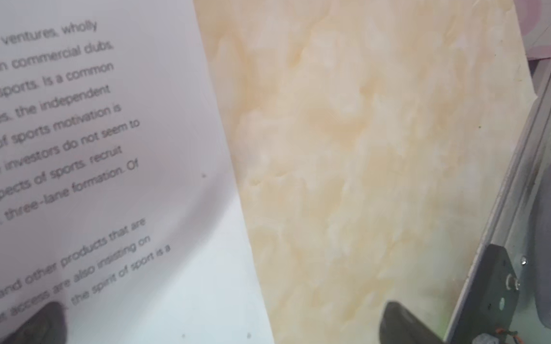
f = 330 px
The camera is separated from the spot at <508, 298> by 13 inches.
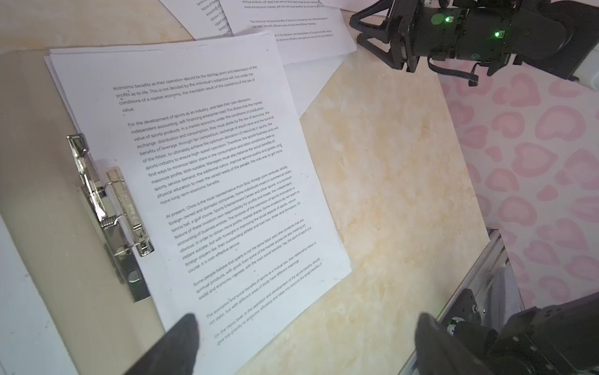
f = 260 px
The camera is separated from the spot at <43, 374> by 8 inches.
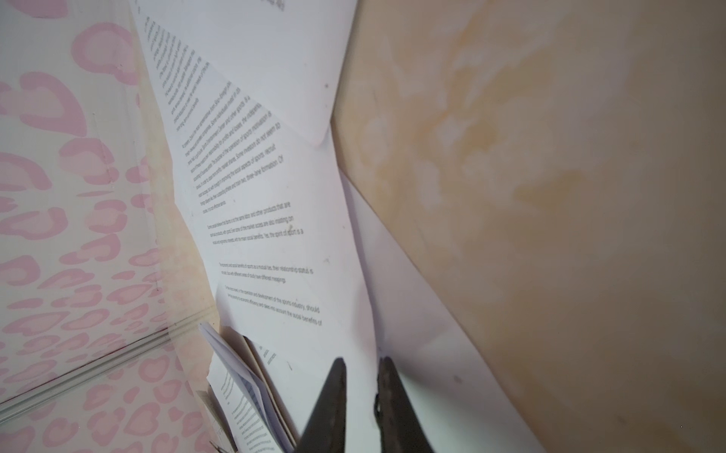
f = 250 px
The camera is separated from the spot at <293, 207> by 5 inches.
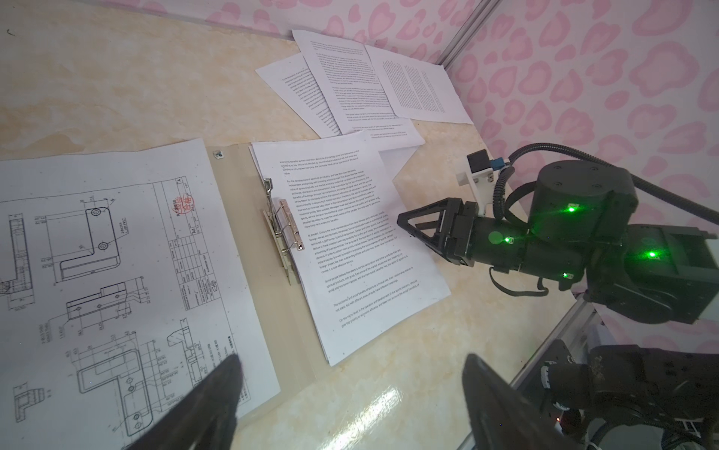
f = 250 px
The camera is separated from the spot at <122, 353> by 9 inches.
